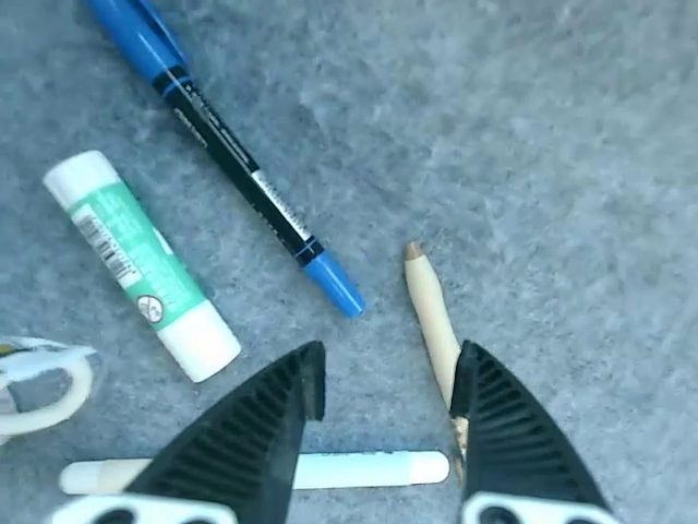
the depth at pixel (510,58)? Measure in cm. Answer in a sentence.
It's roughly 16.5 centimeters from the lens.
Does pixel (257,197) lie farther from the camera than pixel (335,423)?
nope
Which sits in front relative to the camera, pixel (293,401) or pixel (620,480)? Answer in a sentence.
Pixel (293,401) is closer.
camera to pixel (208,42) distance pls
Measure in cm. Answer in a sentence.
That's 16.1 centimeters.
So how far is pixel (208,42) from pixel (620,480)? Measure in cm. Answer in a sentence.
My estimate is 22.1 centimeters.
